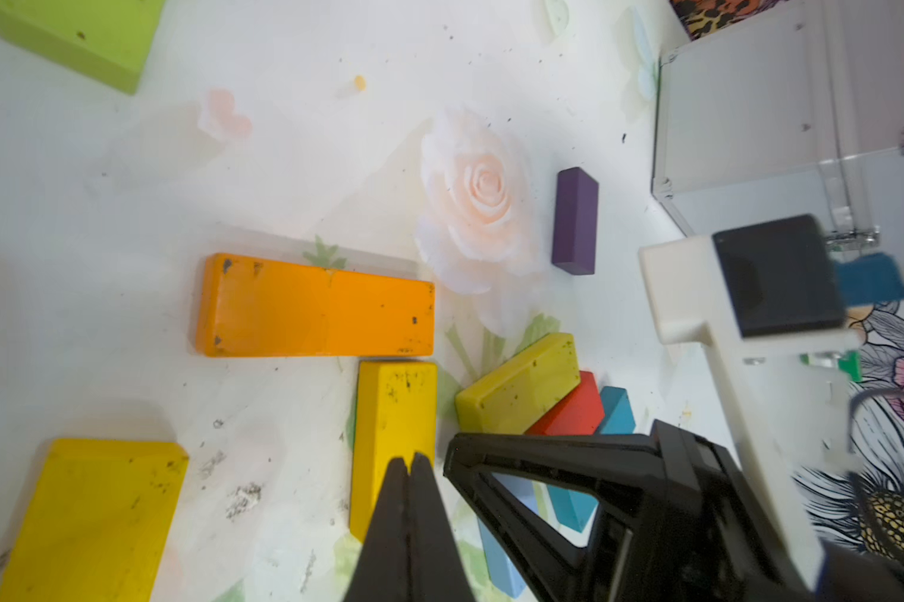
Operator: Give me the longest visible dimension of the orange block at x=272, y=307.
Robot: 86 mm end to end.
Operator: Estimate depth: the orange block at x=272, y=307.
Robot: Depth: 125 mm.
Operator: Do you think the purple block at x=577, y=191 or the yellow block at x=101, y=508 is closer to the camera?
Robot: That's the yellow block.
